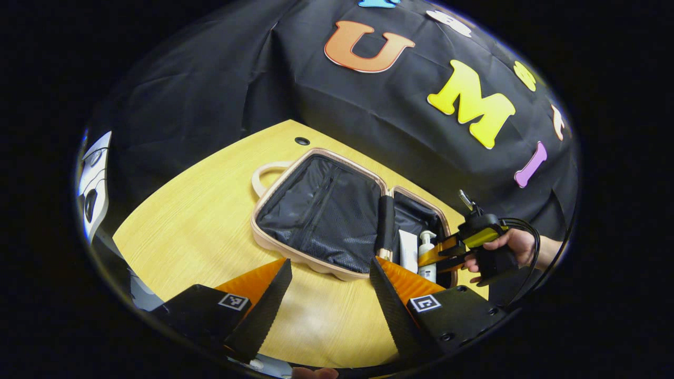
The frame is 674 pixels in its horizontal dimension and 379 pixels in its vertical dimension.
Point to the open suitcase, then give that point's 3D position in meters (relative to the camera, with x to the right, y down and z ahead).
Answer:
[316, 210], at (-0.034, 0.037, 0.279)

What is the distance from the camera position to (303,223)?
245 mm

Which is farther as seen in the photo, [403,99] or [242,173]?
[403,99]

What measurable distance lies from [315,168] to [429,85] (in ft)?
1.631

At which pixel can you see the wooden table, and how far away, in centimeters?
[200,221], 19.5 centimeters

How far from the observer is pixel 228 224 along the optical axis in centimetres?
22.0

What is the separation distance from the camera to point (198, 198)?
0.217 m

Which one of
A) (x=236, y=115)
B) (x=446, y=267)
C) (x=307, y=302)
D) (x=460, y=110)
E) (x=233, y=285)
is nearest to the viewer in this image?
(x=233, y=285)

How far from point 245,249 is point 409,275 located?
217mm

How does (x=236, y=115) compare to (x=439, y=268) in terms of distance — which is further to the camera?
(x=236, y=115)

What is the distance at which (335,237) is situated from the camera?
0.844 feet

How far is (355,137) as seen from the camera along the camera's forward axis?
0.596 m

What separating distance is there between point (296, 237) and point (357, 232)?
0.364 feet

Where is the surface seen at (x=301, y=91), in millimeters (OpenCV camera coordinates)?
(-130, -422, 512)

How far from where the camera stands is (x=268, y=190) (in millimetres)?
232

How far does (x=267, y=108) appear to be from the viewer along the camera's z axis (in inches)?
22.61

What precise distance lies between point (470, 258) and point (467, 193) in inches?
21.60

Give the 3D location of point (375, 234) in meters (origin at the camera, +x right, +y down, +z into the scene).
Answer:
(0.072, 0.090, 0.292)

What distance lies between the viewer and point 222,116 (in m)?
0.475
